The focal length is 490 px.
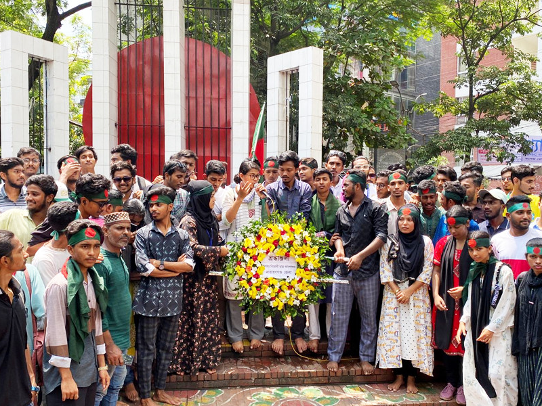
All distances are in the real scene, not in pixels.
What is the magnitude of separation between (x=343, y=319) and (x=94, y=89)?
6.65m

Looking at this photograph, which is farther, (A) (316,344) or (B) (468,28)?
(B) (468,28)

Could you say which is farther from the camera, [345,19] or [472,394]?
[345,19]

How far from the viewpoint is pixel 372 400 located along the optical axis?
486cm

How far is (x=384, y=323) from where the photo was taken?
514 cm

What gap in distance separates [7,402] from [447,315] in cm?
385

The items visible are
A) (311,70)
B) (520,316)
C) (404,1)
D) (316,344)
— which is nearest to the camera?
(520,316)

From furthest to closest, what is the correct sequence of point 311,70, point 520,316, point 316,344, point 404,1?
1. point 404,1
2. point 311,70
3. point 316,344
4. point 520,316

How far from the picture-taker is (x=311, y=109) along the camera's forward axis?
8604mm

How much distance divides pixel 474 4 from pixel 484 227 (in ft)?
36.4

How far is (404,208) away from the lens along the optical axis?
4.97m

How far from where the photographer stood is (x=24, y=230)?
4.07m

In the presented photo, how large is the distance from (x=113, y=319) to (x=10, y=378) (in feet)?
3.37

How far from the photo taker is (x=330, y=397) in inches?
195

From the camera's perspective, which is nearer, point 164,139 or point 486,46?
point 164,139

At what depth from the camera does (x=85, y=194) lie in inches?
163

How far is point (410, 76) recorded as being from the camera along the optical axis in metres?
30.3

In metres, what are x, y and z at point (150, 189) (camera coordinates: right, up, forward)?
(-1.15, 0.13, 4.68)

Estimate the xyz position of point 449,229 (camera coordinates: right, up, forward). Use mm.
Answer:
(1754, -263, 4790)

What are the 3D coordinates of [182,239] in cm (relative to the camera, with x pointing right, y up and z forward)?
(-83, -34, 462)

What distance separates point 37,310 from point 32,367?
39 centimetres

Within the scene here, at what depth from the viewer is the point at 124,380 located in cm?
418

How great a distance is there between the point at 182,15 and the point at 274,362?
6852 millimetres
